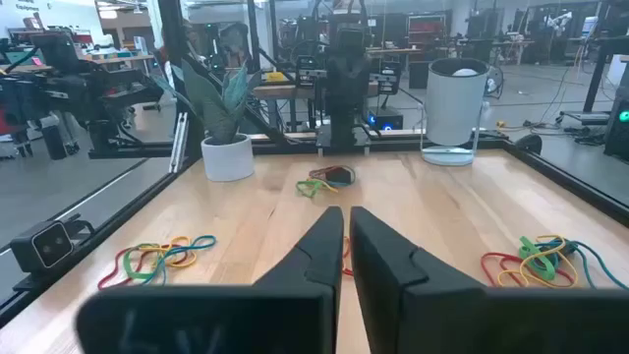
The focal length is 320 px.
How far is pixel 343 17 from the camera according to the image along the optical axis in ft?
2.038

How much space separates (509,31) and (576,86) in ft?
3.740

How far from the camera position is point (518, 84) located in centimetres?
461.7

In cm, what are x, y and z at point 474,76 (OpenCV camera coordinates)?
(28.6, -17.3, 56.3)

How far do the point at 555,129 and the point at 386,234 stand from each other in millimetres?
4543

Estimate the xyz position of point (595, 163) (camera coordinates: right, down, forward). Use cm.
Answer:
(245.9, -8.7, 275.3)

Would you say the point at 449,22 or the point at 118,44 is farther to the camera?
the point at 449,22

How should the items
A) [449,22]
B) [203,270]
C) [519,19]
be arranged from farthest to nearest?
[519,19] > [449,22] > [203,270]

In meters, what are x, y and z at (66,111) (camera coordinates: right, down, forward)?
(-0.489, -0.123, 0.625)

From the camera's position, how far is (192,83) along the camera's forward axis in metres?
0.560

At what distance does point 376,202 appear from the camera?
51.5cm

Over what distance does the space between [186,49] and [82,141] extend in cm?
40.7

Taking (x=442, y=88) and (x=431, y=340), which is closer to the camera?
(x=431, y=340)

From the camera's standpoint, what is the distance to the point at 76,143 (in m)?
0.777

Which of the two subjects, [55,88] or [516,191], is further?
[55,88]

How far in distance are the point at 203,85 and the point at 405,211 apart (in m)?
0.404

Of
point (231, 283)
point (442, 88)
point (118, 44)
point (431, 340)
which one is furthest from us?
point (118, 44)

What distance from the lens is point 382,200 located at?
518 millimetres

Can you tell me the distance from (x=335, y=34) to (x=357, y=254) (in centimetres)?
57.1

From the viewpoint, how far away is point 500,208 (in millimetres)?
471

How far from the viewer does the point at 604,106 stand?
3.851m

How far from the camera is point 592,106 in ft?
12.770

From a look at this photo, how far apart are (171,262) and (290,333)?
0.407m
